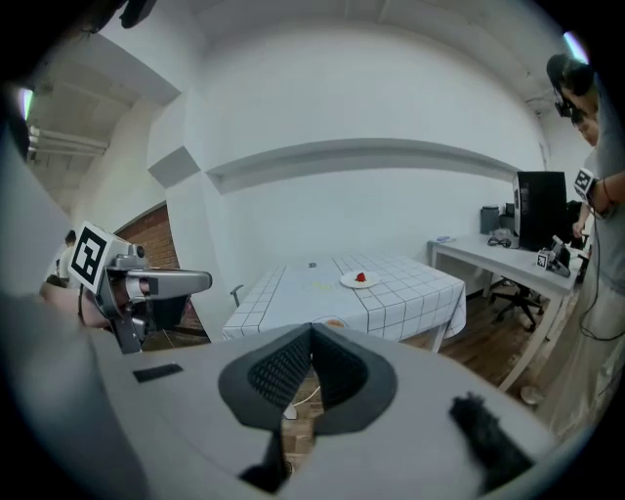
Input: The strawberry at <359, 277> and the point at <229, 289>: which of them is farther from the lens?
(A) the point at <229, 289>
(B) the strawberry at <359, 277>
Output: (A)
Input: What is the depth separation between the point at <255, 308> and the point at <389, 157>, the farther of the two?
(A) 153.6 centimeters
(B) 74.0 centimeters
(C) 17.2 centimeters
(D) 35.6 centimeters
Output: (D)
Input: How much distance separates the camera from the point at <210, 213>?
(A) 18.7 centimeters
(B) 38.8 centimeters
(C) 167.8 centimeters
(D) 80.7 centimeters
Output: (D)
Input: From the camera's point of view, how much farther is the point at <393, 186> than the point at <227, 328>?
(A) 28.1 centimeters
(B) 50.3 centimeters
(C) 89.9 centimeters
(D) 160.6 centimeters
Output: (B)
